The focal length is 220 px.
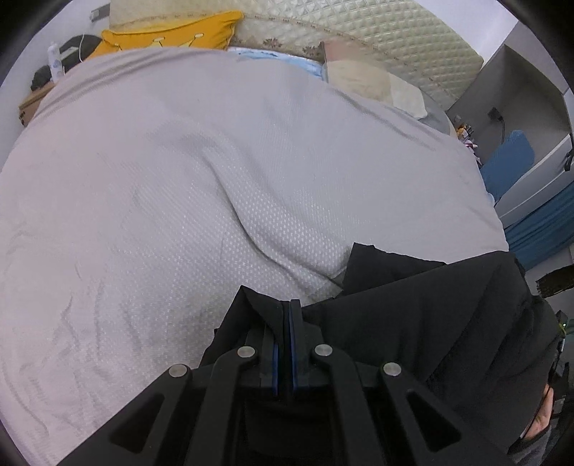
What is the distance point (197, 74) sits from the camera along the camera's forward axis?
39.4 centimetres

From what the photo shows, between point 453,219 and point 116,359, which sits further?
point 453,219

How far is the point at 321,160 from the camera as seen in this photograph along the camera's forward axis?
1.229ft

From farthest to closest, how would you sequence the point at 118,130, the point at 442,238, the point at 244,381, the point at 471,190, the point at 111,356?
the point at 471,190
the point at 442,238
the point at 118,130
the point at 111,356
the point at 244,381

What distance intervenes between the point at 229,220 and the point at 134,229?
13.5cm

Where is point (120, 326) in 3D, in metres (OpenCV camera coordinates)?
(-0.200, 0.093, 0.200)

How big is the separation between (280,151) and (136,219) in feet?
0.84

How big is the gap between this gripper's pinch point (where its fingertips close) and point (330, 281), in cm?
14.2

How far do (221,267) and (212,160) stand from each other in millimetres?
170

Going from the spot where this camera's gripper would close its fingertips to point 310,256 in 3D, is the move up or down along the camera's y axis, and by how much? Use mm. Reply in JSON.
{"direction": "up", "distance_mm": 26}

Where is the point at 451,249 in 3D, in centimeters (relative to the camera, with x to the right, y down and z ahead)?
(38.0, -0.1, 40.2)

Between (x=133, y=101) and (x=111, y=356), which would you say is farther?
(x=133, y=101)

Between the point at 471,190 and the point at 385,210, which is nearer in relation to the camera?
the point at 385,210

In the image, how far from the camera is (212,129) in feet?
1.09

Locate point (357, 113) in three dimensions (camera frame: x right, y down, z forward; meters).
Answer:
(0.189, -0.360, 0.484)

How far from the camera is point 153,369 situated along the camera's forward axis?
18.6 cm

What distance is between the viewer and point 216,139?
1.063 ft

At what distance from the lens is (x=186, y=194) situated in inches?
11.05

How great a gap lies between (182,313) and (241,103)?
16.07 inches

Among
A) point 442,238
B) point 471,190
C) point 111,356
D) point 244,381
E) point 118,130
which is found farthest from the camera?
point 471,190

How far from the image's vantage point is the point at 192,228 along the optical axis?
0.26 metres

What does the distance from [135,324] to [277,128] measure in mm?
393

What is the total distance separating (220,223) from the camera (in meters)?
0.27

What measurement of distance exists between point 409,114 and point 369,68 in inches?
9.00

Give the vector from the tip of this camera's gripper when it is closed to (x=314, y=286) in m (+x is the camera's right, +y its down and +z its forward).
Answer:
(0.035, 0.009, 0.129)

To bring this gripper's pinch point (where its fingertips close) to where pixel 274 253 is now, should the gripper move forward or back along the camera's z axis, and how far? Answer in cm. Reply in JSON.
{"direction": "forward", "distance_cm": 13.5}

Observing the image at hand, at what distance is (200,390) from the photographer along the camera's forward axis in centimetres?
6.2
